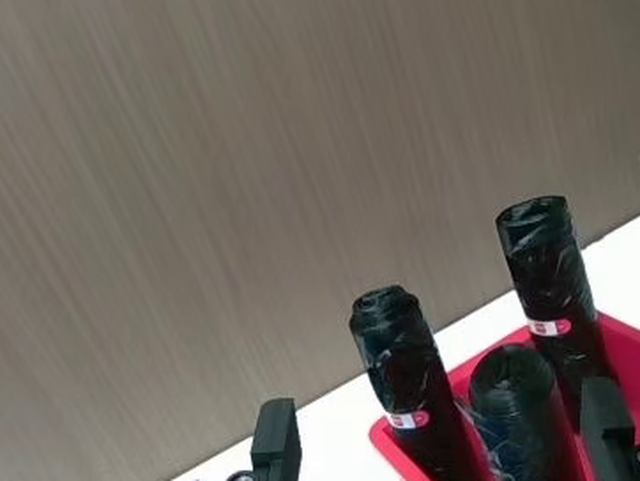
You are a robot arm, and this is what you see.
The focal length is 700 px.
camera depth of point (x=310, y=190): 0.57 metres
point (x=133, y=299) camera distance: 0.55 metres
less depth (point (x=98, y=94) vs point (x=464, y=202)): Point (x=98, y=94)
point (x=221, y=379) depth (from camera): 0.59 metres
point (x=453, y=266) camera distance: 0.64 metres
